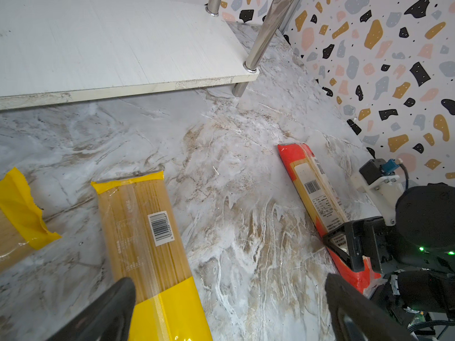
(1) I need to center on the yellow spaghetti bag located at (145,224). Shift left or right?
Solution: Left
(2) If I'm looking through this camera, how far away is the yellow spaghetti bag located at (145,224)?
Solution: About 0.236 metres
